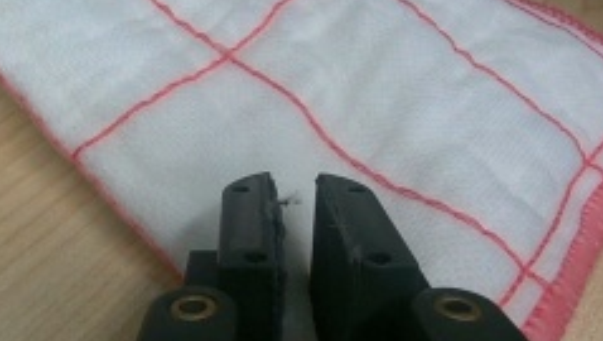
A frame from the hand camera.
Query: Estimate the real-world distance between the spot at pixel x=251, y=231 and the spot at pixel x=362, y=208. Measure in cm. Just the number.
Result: 2.0
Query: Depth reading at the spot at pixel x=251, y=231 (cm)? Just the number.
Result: 8.0
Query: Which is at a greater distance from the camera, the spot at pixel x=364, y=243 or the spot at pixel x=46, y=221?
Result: spot at pixel x=46, y=221
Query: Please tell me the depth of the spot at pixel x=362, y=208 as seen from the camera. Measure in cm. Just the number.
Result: 9.0
